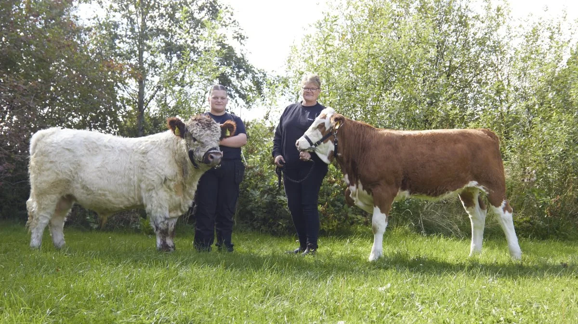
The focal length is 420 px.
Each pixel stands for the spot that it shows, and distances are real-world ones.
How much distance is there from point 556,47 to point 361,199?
7692 mm

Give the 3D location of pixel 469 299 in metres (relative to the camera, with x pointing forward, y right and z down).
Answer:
(3.54, 1.52, 1.16)

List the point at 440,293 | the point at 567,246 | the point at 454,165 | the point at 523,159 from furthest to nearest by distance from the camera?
1. the point at 523,159
2. the point at 567,246
3. the point at 454,165
4. the point at 440,293

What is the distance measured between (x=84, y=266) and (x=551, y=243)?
301 inches

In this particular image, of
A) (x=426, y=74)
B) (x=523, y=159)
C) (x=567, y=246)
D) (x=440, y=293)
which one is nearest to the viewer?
(x=440, y=293)

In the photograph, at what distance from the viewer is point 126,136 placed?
10891mm

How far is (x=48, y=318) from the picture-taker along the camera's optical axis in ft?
9.09

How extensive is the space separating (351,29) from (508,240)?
9441mm

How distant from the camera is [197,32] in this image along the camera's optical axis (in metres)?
18.9

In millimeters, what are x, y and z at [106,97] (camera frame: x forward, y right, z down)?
(9938, -4332, -1535)

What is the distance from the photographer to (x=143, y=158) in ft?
18.0

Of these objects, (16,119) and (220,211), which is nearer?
(220,211)

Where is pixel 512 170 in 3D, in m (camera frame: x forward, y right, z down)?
(8.77, 4.68, 0.18)

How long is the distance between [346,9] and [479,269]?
1146cm

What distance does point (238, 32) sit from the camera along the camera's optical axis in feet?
68.9

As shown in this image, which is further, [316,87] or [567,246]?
[567,246]

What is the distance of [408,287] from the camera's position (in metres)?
3.80

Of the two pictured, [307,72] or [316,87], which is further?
[307,72]

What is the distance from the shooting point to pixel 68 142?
18.4ft

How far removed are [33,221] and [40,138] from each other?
1.12 meters

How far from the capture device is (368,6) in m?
13.9

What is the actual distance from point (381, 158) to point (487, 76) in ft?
37.2

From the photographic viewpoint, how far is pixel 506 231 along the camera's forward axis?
552 centimetres
